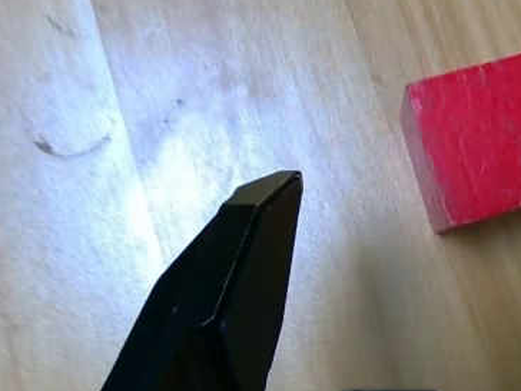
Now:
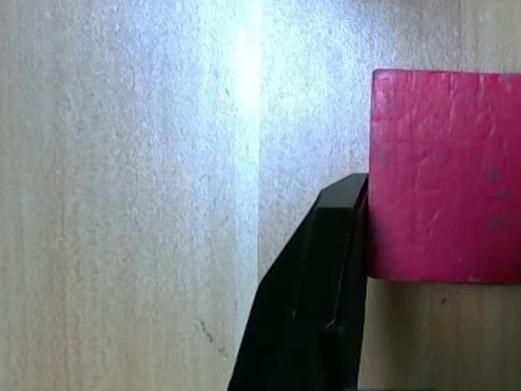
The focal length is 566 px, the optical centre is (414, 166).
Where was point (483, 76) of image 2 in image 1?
moved
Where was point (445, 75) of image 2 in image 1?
moved
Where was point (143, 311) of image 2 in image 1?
out of view
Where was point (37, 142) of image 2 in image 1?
out of view
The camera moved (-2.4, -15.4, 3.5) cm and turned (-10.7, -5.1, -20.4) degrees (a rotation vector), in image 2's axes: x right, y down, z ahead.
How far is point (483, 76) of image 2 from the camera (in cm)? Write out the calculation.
Match in image 1: it moved, so can't triangulate
Estimated depth ≈ 11.4 cm
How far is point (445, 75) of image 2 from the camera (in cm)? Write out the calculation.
Match in image 1: it moved, so can't triangulate
Estimated depth ≈ 11.3 cm
